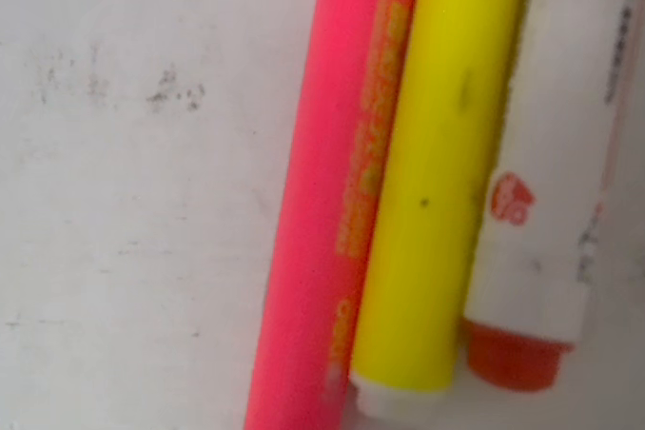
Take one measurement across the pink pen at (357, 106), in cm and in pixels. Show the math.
True size: about 1.4 cm
Edges: (299, 96), (392, 112)
Apparent size = sqrt((392 - 299)^2 + (112 - 96)^2) = 94 px
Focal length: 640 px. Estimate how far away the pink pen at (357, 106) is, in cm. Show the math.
Distance = focal length * true size / apparent size = 640 * 1.4 / 94 = 9.5 cm
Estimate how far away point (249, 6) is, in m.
0.112
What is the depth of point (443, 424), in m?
0.105
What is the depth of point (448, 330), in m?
0.094
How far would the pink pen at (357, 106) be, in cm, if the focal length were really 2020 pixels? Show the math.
Distance = focal length * true size / apparent size = 2020 * 1.4 / 94 = 30.1 cm
